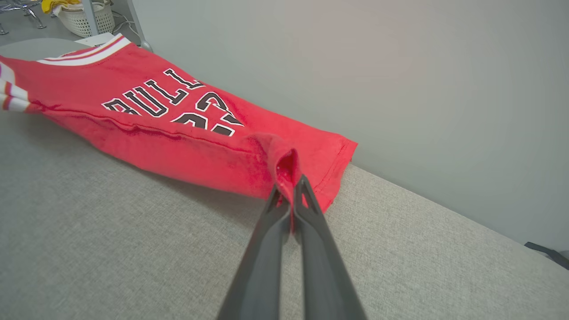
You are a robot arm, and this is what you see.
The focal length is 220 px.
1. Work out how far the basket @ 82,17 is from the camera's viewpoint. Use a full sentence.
The basket @ 82,17 appears at a camera distance of 1086 millimetres.
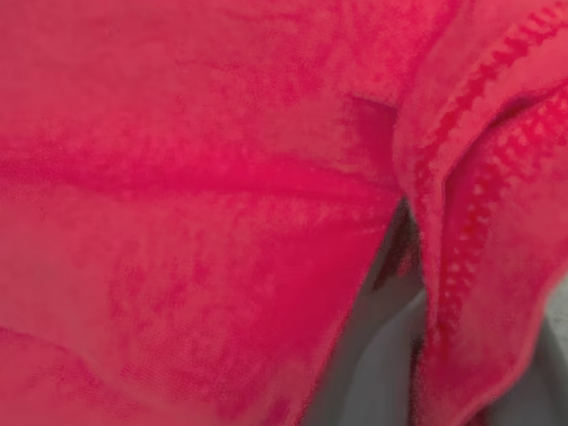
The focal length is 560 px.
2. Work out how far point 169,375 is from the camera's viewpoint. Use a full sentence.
Point 169,375 appears at a camera distance of 141 millimetres.
